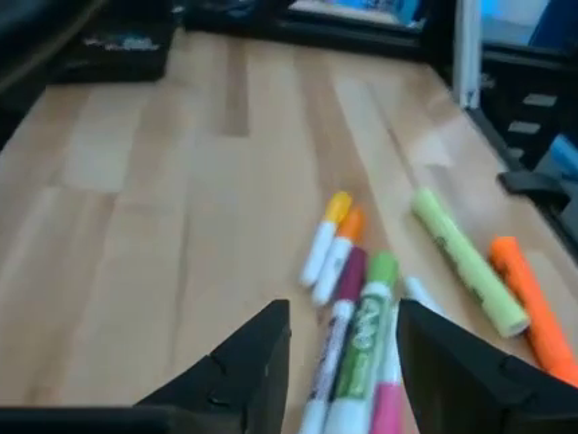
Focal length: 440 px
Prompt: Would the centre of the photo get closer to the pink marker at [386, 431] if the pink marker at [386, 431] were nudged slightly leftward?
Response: Yes

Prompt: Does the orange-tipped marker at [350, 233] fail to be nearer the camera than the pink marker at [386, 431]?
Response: Yes

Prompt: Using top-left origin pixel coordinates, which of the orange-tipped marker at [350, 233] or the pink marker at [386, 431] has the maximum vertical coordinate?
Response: The pink marker

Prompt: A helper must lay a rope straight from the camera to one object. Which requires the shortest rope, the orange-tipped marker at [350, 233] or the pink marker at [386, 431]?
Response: The pink marker

